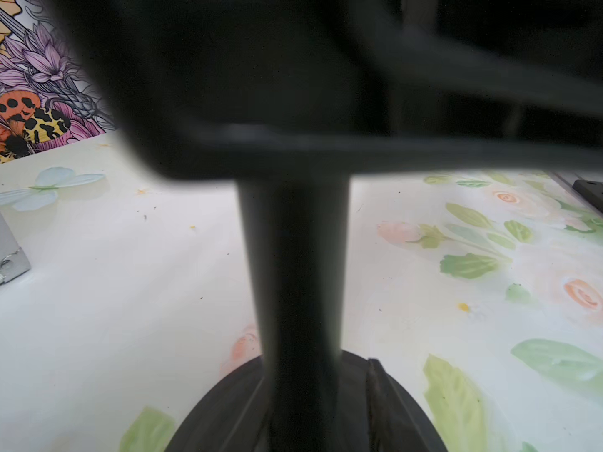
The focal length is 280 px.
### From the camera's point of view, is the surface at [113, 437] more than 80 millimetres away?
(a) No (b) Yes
(b)

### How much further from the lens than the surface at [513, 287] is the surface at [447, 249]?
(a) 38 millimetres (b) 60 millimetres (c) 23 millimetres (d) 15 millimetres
(a)

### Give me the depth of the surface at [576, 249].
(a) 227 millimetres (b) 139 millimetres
(a)

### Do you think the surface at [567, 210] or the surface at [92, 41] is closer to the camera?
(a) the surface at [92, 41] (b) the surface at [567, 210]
(a)

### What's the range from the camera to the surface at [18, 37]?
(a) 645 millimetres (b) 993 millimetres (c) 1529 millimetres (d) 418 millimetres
(d)

